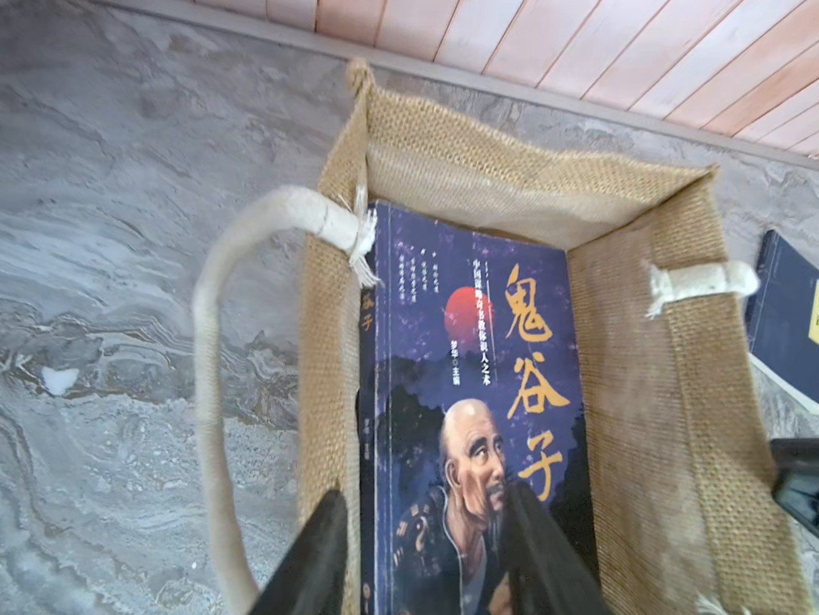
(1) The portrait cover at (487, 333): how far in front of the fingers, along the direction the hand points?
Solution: About 5.4 in.
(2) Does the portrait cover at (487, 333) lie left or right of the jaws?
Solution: Right.
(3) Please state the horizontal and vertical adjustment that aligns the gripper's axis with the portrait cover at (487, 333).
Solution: 1.4 in to the right, 2.2 in down.
